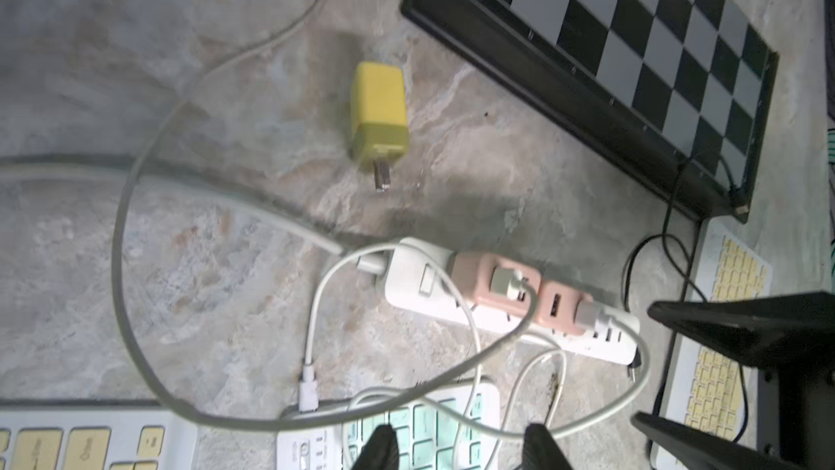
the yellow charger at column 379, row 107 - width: 3cm.
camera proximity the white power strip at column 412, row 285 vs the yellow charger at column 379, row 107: The yellow charger.
